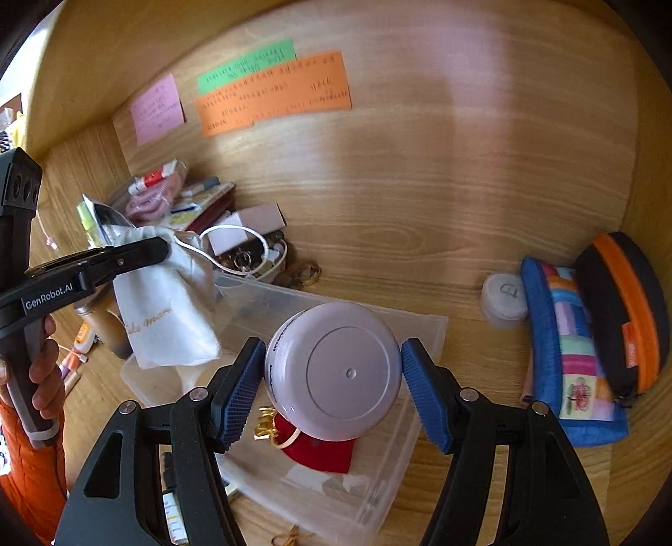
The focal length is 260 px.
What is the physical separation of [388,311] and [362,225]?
136 millimetres

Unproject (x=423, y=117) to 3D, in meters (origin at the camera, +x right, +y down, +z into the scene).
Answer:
(0.085, -0.150, 0.196)

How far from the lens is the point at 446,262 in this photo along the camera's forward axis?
0.287m

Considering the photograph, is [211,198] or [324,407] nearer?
[324,407]

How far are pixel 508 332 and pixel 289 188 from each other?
0.308m

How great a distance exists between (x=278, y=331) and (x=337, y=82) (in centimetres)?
23.4

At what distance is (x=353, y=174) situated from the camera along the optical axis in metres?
0.262

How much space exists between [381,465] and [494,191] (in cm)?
27.0

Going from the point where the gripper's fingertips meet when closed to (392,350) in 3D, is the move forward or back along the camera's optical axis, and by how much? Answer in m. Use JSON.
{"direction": "back", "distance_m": 0.022}

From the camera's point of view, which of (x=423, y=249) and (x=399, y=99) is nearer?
(x=399, y=99)

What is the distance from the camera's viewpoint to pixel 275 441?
172 mm

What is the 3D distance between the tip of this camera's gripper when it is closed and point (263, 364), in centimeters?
3.8

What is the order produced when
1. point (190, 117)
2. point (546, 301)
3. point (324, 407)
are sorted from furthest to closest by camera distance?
point (190, 117)
point (546, 301)
point (324, 407)

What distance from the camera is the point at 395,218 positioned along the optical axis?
27.8cm

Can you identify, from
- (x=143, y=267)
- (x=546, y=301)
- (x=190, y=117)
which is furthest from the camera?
(x=190, y=117)

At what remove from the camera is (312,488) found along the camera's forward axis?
0.159 meters

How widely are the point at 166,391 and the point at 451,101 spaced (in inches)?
16.93

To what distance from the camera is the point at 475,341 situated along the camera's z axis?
0.238 metres

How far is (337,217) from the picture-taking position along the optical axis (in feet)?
1.001

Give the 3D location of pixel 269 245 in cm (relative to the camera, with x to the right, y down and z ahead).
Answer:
(-7.9, -4.3, 32.0)

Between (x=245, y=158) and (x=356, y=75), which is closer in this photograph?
(x=356, y=75)

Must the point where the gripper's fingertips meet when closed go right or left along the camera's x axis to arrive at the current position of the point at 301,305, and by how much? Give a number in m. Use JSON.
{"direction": "left", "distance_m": 0.028}

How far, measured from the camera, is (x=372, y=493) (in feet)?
0.489

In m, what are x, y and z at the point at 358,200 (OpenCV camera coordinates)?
(0.029, -0.088, 0.282)

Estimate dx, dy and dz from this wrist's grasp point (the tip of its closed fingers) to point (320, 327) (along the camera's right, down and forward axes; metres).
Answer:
(-0.006, -0.018, -0.030)

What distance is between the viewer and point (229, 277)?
27.0cm

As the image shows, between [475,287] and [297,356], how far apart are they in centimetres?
27.6
